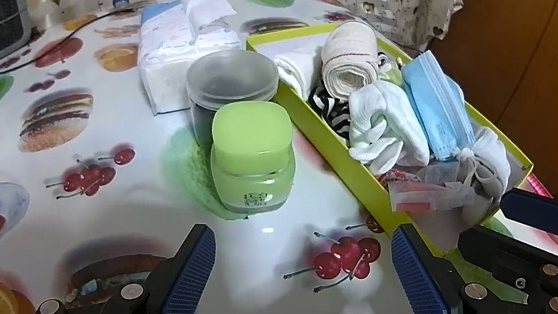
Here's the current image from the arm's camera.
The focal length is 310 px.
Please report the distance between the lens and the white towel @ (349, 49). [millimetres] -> 236 mm
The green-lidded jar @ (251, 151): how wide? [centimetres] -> 4.9 cm
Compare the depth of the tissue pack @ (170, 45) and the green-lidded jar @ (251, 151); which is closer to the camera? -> the green-lidded jar
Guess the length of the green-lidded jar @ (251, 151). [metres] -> 0.072 m
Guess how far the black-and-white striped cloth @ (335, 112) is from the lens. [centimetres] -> 24.4 cm
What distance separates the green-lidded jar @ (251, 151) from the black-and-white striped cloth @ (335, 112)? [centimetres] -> 9.7 cm
